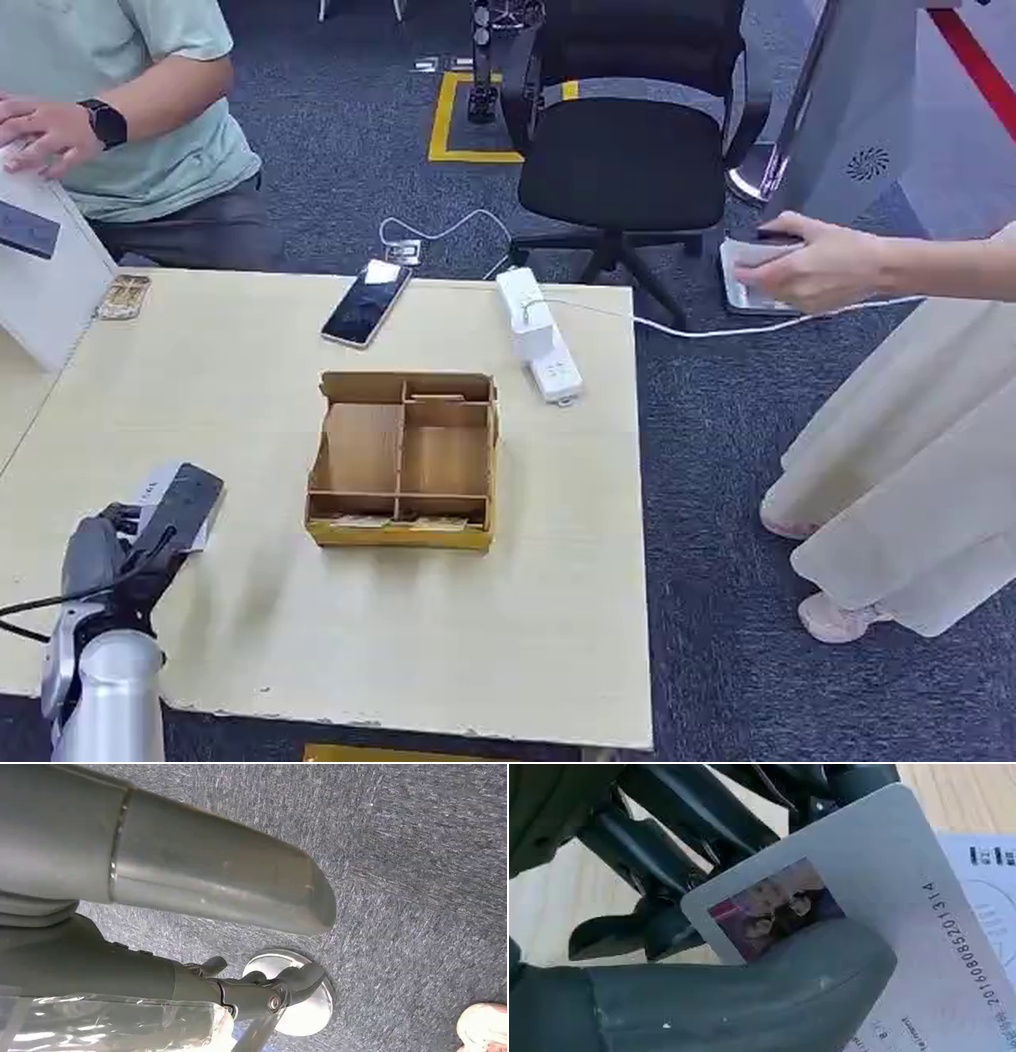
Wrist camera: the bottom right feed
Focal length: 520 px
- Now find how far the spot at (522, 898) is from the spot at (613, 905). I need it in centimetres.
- They're about 3.4 centimetres apart.
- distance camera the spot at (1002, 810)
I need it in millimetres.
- I'd estimate 202 millimetres.
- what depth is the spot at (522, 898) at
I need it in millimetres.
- It's about 205 millimetres away.
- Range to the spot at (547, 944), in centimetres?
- Roughly 18.9 centimetres.
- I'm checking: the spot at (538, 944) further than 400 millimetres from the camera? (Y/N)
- N.
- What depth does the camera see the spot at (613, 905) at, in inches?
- Roughly 7.8 inches.
